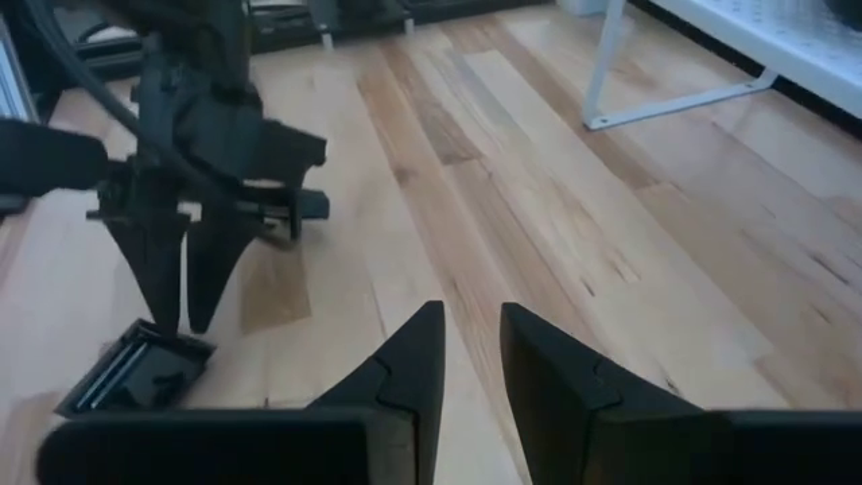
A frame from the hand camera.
| the white rack seen at (788, 33) left or right of hand | Right. |
| the white rack seen at (788, 33) offset from fingertips along pointing direction | 16.2 cm. |
